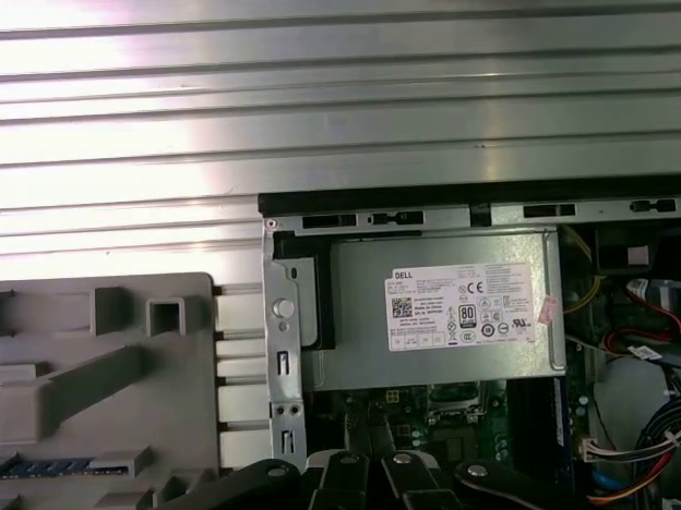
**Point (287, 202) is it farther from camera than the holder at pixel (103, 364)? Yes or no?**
no

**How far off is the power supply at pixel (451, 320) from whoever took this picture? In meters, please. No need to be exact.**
~0.22 meters

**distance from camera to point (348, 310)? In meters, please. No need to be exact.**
~0.22 meters

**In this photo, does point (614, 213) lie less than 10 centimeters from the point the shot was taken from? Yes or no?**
no

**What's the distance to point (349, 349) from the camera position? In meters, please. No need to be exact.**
~0.22 meters

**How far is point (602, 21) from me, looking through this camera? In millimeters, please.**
~395 millimeters

